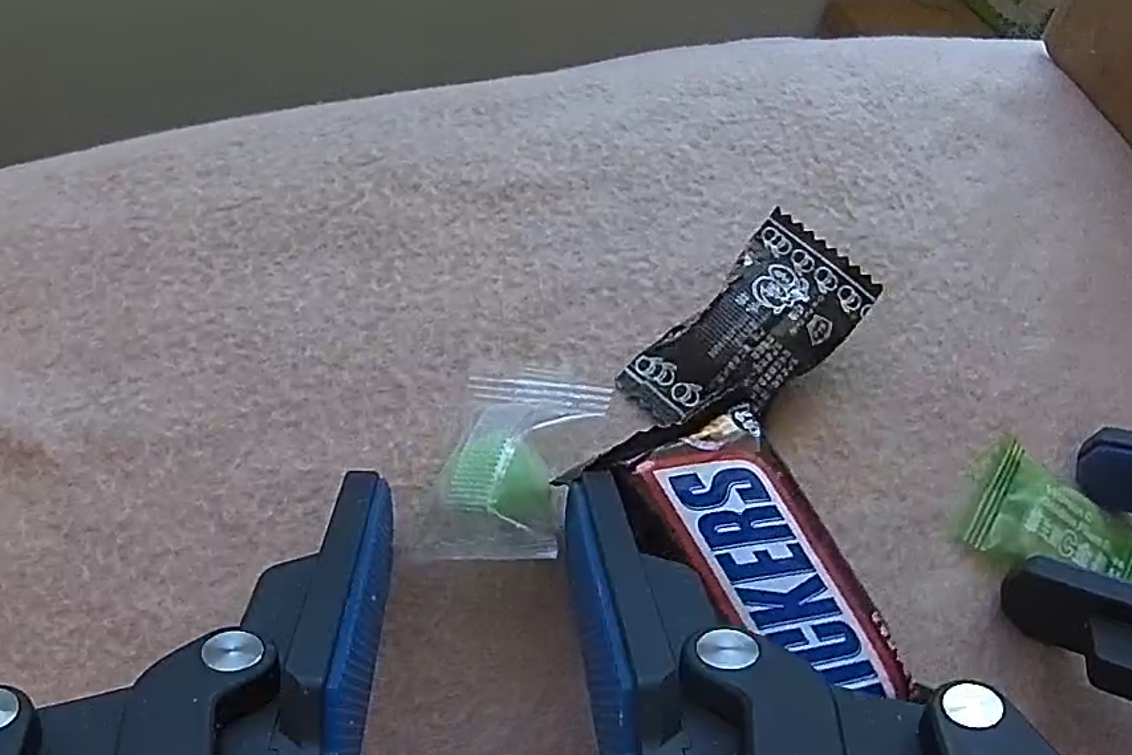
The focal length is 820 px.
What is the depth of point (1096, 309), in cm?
16.5
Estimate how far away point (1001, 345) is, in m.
0.157
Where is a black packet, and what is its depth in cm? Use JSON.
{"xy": [794, 299], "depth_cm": 14.4}
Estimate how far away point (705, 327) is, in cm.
14.7
